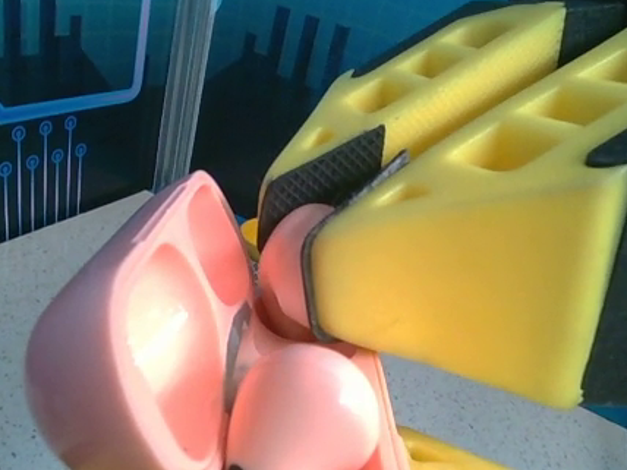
distance camera to the charging case near (x=117, y=368) - 0.042 m
lens-to-spot at (x=49, y=237) distance - 0.681 m
the spot at (x=548, y=259) distance from viewpoint - 0.067 m
distance from camera to the spot at (x=128, y=47) - 0.722 m
